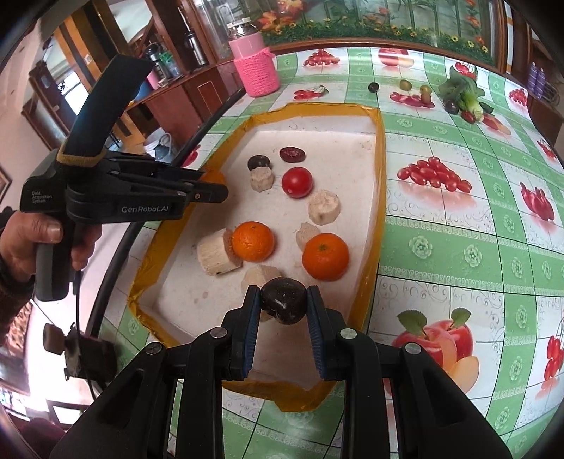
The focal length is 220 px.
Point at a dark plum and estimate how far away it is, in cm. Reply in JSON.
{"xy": [283, 304], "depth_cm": 10.7}
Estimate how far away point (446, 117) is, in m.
0.240
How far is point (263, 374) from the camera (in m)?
0.136
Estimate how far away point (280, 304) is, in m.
0.108
